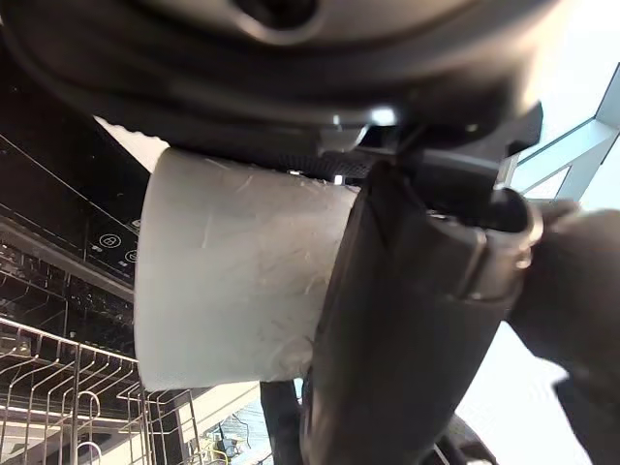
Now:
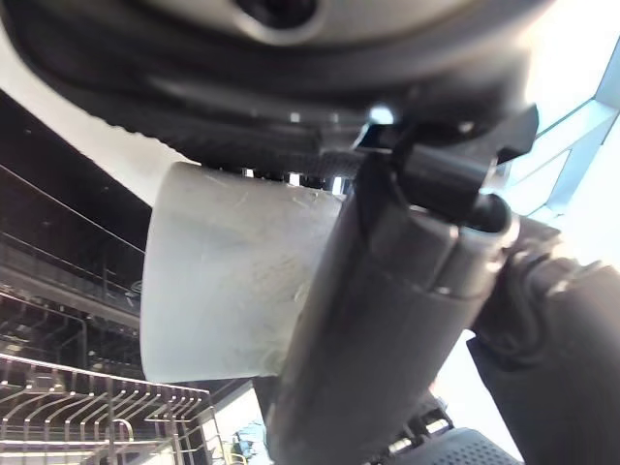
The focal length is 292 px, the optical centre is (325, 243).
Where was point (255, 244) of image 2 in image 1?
moved
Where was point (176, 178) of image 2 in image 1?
moved
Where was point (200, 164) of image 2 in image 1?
on the gripper
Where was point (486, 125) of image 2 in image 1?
on the gripper
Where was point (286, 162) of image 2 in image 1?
on the gripper
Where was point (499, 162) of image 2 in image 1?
on the gripper
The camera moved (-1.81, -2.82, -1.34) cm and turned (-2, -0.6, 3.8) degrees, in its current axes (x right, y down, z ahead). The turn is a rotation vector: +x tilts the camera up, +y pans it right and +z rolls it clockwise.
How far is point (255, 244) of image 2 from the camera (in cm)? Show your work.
Same point in image 1: it moved, so can't triangulate
Depth ≈ 7.8 cm
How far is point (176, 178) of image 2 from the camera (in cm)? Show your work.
Same point in image 1: it moved, so can't triangulate
Depth ≈ 7.7 cm
